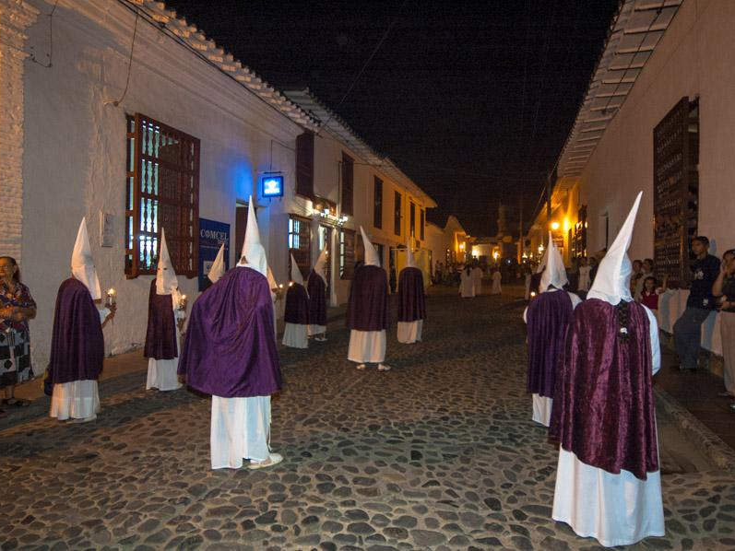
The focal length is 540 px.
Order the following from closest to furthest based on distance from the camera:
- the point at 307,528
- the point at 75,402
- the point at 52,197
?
the point at 307,528 → the point at 75,402 → the point at 52,197

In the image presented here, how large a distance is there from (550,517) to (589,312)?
1.41 meters

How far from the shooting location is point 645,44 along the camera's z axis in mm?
9307

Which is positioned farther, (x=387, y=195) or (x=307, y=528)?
(x=387, y=195)

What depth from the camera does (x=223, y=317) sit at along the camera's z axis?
4.44m

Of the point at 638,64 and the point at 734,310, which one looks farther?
the point at 638,64

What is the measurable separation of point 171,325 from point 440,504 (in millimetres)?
4614

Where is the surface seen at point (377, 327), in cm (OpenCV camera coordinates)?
(16, 82, 851)

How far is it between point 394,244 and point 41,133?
20675 mm

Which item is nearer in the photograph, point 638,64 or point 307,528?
point 307,528

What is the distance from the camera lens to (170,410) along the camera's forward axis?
19.9ft

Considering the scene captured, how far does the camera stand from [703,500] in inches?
149

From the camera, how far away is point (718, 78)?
686 centimetres

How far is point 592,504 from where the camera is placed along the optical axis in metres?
3.27

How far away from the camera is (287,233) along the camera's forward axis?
14.7 m

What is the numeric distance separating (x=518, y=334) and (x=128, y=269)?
8.49 metres

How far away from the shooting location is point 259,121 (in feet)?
43.7

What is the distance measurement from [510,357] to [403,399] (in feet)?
11.8

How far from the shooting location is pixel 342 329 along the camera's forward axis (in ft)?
43.5

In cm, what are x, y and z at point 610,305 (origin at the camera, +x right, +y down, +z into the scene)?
(145, 18, 321)

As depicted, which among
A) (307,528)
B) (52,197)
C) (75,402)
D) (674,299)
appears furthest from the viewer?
(674,299)

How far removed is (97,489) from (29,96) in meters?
5.47

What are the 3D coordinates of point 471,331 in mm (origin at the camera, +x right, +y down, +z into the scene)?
(2519, 1348, 13016)
